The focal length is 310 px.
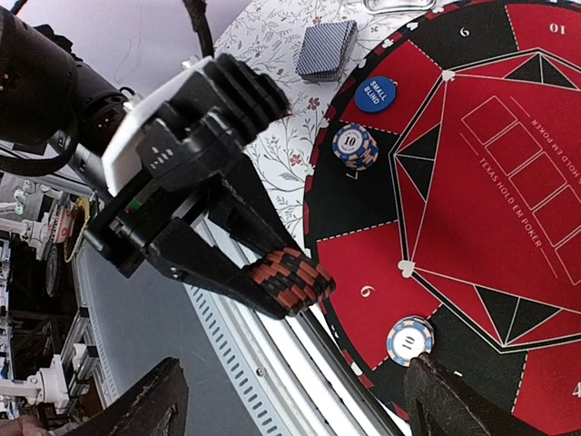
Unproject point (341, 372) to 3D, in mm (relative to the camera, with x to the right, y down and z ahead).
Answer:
(49, 153, 273)

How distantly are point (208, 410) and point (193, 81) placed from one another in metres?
0.416

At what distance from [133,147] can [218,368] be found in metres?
0.342

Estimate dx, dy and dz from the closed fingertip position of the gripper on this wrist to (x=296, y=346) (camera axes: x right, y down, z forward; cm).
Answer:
(0.3, 8.5, 21.3)

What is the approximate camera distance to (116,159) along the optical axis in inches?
4.03

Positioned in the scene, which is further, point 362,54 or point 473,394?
point 362,54

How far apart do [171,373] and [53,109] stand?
12.9cm

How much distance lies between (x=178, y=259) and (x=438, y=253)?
0.213m

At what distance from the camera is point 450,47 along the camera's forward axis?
10.87 inches

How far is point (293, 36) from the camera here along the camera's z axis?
42.8 centimetres

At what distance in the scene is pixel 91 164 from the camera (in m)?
0.140

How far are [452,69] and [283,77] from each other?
0.771ft

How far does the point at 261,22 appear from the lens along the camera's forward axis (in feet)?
1.610

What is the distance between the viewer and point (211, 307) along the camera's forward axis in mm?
385

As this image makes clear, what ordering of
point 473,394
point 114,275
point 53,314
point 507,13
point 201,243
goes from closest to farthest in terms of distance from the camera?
point 473,394
point 201,243
point 507,13
point 114,275
point 53,314

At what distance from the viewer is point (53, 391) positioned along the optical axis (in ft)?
1.981

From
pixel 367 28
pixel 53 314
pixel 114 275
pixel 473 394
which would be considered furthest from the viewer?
pixel 53 314

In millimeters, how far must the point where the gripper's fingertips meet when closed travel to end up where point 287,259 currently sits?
67

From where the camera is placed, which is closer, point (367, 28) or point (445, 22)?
point (445, 22)

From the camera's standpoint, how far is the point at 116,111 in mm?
145

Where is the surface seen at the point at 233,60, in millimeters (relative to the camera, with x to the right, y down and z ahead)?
(-15, -41, 73)

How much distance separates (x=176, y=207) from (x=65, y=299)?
3.987 metres

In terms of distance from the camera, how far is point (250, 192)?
154 mm

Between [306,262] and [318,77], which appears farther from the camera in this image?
[318,77]

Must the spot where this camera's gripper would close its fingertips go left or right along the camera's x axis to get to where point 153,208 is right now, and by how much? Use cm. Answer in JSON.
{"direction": "left", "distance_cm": 6.3}

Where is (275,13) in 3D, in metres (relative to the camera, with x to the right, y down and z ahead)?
(-0.029, -0.365, 0.475)

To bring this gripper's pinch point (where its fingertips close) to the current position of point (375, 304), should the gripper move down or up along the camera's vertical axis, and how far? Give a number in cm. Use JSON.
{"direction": "down", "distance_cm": 2.9}
